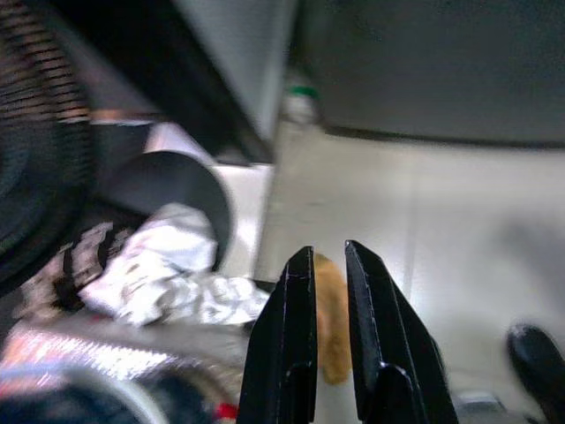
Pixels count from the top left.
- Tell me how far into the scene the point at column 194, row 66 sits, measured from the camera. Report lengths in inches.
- 19.4 inches.
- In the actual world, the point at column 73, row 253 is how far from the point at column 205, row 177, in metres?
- 0.283 metres.
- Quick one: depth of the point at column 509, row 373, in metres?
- 0.601 metres.
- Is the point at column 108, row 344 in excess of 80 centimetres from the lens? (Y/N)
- N.
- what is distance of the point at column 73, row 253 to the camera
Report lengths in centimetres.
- 64.7 centimetres.
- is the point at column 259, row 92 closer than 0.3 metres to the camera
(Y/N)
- N.
